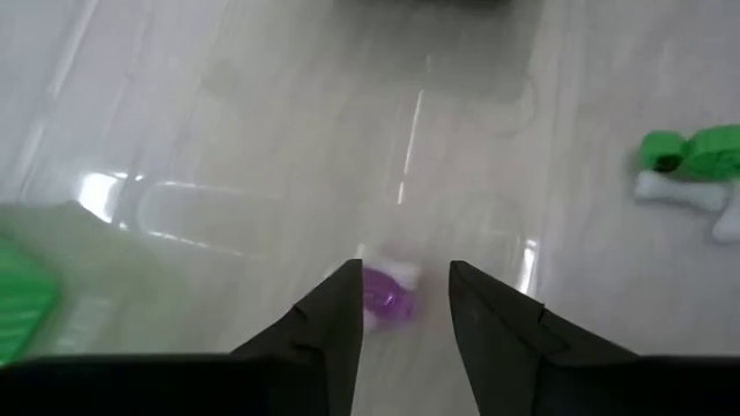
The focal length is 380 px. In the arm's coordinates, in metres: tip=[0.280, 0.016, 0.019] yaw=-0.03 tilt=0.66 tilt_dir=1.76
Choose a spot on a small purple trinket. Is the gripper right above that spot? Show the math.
Small purple trinket: pixel (392, 299)
Spot straight below the gripper: (414, 284)
Error right in the image ≈ -0.007 m
Error up in the image ≈ -0.005 m
Image right, in the arm's axes = (cos(yaw), sin(yaw)) = (cos(-0.03), sin(-0.03)) = (1.000, -0.030)
Image up, in the arm's axes = (-sin(yaw), cos(yaw)) = (0.030, 1.000)
Move = error right · image right + error up · image up = -0.007 · (1.000, -0.030) + (-0.005) · (0.030, 1.000) = (-0.007, -0.005) m
Target = tip + move = (0.280, 0.016) + (-0.007, -0.005) = (0.273, 0.011) m
Length of the move = √((-0.007)² + (-0.005)²) = 0.009 m
Lined up (within 0.02 m)? 0.009 < 0.02, so yes
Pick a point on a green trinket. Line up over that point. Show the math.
Green trinket: pixel (693, 153)
Spot straight below the gripper: (414, 284)
Error right in the image ≈ 0.089 m
Error up in the image ≈ 0.037 m
Image right, in the arm's axes = (cos(yaw), sin(yaw)) = (cos(-0.03), sin(-0.03)) = (1.000, -0.030)
Image up, in the arm's axes = (-sin(yaw), cos(yaw)) = (0.030, 1.000)
Move = error right · image right + error up · image up = 0.089 · (1.000, -0.030) + 0.037 · (0.030, 1.000) = (0.090, 0.034) m
Target = tip + move = (0.280, 0.016) + (0.090, 0.034) = (0.370, 0.050) m
Length of the move = √(0.090² + 0.034²) = 0.096 m
Lined up before the move (within 0.02 m)? 0.096 ≥ 0.02, so no
